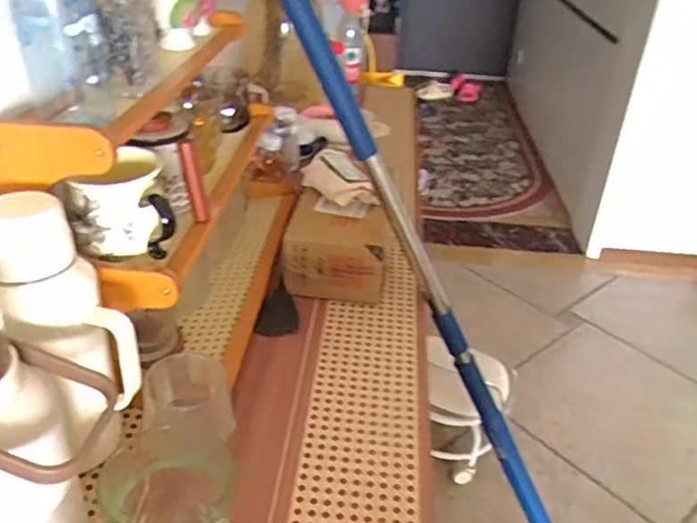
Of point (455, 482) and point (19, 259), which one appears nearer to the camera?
point (19, 259)

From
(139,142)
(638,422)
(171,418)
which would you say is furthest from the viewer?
(638,422)

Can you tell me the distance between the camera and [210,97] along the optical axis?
2.655 ft

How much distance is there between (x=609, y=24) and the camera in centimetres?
186.0

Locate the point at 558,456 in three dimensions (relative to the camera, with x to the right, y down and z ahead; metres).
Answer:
(0.514, 0.479, 1.549)

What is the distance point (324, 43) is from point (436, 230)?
5.548 ft

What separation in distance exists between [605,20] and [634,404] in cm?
110.8

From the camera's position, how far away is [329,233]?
770 millimetres

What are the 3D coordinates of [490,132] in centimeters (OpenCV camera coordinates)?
(63.1, -57.3, 276.0)

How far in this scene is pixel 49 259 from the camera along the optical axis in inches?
18.49

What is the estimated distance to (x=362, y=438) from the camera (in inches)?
24.48

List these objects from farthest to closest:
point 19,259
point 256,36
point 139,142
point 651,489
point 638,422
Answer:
point 638,422
point 651,489
point 256,36
point 139,142
point 19,259

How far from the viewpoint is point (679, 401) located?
1.61 meters

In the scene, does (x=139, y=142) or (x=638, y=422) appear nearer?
(x=139, y=142)

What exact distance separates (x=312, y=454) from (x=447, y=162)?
2.15 meters

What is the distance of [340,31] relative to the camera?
4.174ft

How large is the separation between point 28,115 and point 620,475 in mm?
1468

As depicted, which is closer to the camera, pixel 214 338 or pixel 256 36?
pixel 214 338

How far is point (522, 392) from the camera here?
1.68 meters

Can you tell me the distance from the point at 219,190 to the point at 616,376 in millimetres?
1336

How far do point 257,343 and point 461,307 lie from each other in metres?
1.26

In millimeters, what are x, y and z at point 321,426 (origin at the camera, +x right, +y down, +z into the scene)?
(-27, 166, 630)

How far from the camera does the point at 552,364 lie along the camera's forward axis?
5.793 ft
